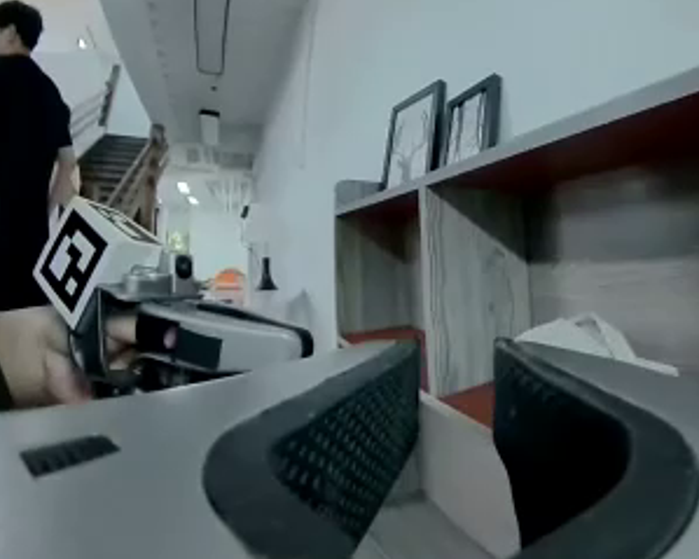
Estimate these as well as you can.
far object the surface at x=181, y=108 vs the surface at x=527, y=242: surface at x=181, y=108
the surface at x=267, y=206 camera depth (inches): 59.9
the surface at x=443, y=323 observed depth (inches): 13.3
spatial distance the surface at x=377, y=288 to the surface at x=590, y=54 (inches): 19.5
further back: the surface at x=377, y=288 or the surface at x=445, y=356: surface at x=377, y=288
